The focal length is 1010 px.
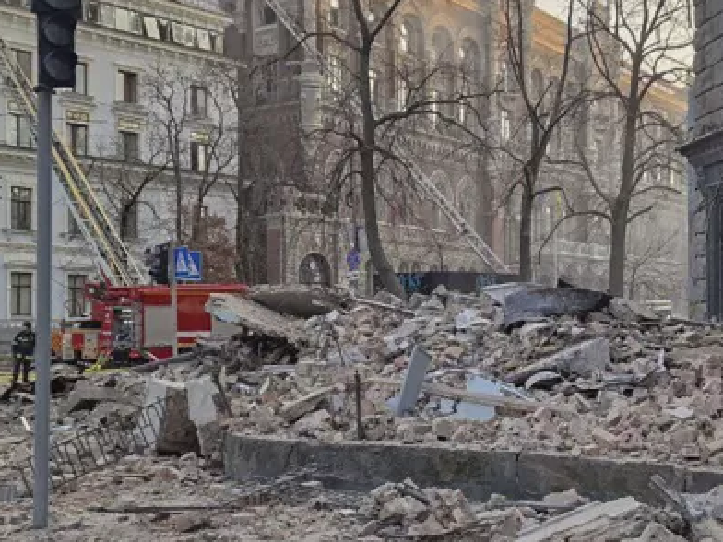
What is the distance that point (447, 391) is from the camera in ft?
33.6

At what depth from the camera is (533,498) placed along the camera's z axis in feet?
25.2

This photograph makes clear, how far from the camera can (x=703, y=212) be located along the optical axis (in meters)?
18.2

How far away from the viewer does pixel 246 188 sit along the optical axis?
4866cm

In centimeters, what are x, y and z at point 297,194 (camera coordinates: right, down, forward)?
(-309, -370, 4909)

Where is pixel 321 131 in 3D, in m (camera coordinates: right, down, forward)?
(-1.06, -3.68, 26.95)

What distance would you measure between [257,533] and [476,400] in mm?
3403

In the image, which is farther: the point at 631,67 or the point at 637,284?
the point at 637,284

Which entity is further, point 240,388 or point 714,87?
point 714,87

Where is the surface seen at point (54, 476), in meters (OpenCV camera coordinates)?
(-2.99, 2.00, 9.67)

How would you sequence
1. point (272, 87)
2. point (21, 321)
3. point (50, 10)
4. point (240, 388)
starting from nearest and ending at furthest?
point (50, 10), point (240, 388), point (21, 321), point (272, 87)

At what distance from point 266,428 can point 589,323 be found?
5.09 meters

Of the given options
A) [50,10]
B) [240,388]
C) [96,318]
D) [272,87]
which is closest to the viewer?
[50,10]

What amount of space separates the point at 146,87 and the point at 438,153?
1721 centimetres

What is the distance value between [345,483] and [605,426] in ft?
7.31

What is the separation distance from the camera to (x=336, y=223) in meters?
50.7

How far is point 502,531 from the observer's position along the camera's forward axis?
6339mm

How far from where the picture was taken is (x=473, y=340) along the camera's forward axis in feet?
43.0

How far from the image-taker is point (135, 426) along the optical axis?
36.6 feet

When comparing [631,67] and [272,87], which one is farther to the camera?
[272,87]

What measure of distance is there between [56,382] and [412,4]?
45.6 metres

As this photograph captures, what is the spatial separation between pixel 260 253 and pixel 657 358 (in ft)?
128

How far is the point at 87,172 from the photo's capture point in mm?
46641
